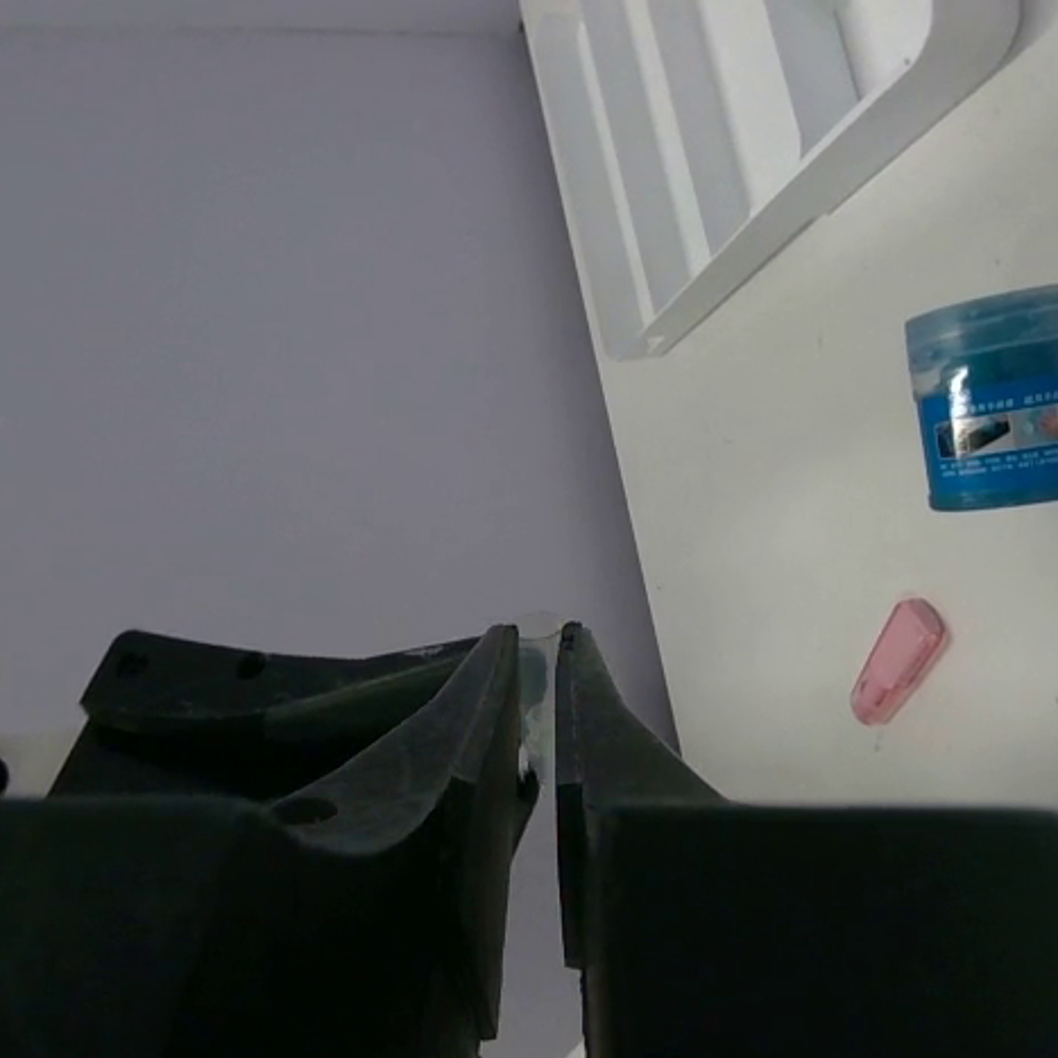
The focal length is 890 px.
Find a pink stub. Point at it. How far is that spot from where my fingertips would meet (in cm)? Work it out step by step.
Where the fingertips would meet: pixel (539, 651), depth ≈ 14.9 cm
Pink stub: pixel (896, 660), depth ≈ 43.5 cm
Forward = object depth − fingertip depth = 43.5 − 14.9 = 28.6 cm
Right of the fingertips ≈ 16.3 cm
Down from the fingertips ≈ 4.1 cm
Distance = √(forward² + right² + down²) = √(28.6² + 16.3² + 4.1²) = 33.2 cm
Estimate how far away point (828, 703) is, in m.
0.512
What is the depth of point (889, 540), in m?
0.439
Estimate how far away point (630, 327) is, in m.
0.640
